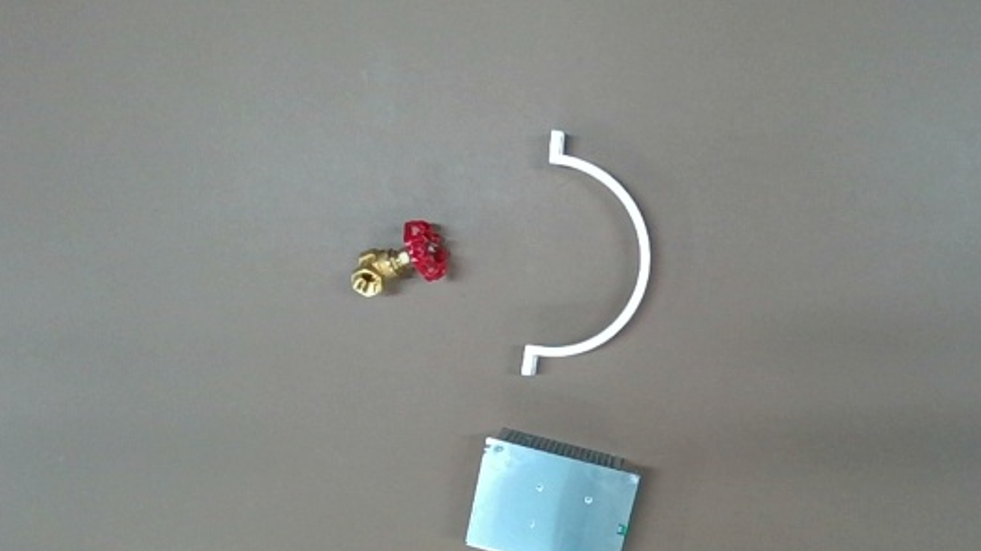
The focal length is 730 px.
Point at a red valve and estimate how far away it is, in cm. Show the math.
Location: (423, 241)
Edges: (414, 221), (438, 278)
Size in pixels = √((438 − 414)² + (278 − 221)²) = 62 px
Real size ≈ 4.9 cm
Distance from the camera = focal length × real size / size in pixels = 730 × 4.9 / 62 = 57.7 cm
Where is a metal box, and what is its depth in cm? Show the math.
Location: (555, 499)
Edges: (477, 484), (629, 522)
Size in pixels = √((629 − 477)² + (522 − 484)²) = 157 px
Real size ≈ 13.1 cm
Distance from the camera = focal length × real size / size in pixels = 730 × 13.1 / 157 = 60.9 cm
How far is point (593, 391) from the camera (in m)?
0.622
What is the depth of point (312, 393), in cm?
64.4
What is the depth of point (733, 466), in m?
0.620
